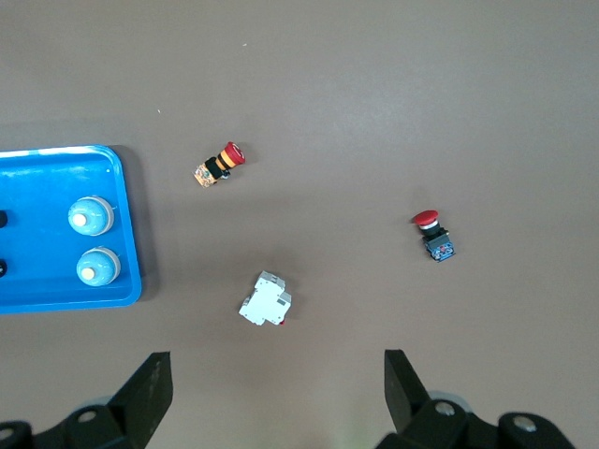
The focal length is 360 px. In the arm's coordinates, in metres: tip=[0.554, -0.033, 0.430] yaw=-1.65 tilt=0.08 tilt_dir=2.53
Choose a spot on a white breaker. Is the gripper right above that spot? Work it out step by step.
White breaker: at (264, 299)
Where the gripper would land: (303, 213)
Error right in the image ≈ -0.063 m
Error up in the image ≈ -0.136 m
Image right, in the arm's axes = (cos(yaw), sin(yaw)) = (cos(-1.65), sin(-1.65)) = (-0.079, -0.997)
Image up, in the arm's axes = (-sin(yaw), cos(yaw)) = (0.997, -0.079)
Move = error right · image right + error up · image up = -0.063 · (-0.079, -0.997) + (-0.136) · (0.997, -0.079) = (-0.131, 0.074) m
Target = tip + move = (0.554, -0.033) + (-0.131, 0.074) = (0.423, 0.041) m
Length of the move = √((-0.131)² + 0.074²) = 0.150 m
Lined up (within 0.02 m)? 0.150 ≥ 0.02, so no
